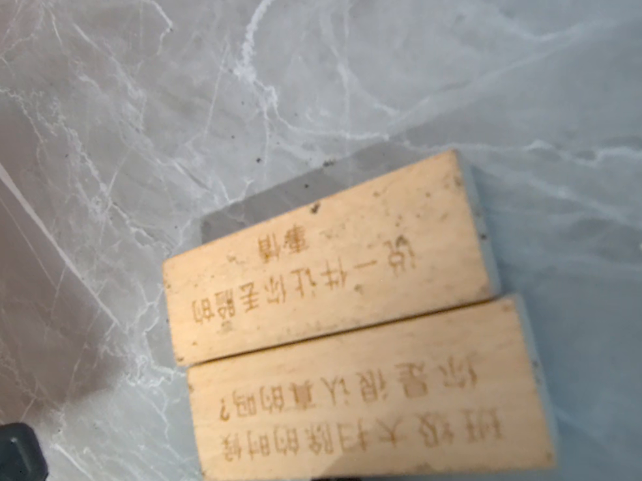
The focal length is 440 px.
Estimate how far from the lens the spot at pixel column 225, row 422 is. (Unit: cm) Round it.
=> Roughly 10 cm
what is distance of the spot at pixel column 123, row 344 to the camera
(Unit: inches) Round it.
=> Roughly 5 in
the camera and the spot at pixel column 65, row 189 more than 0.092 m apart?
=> Yes
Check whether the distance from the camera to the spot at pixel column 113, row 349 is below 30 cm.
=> Yes
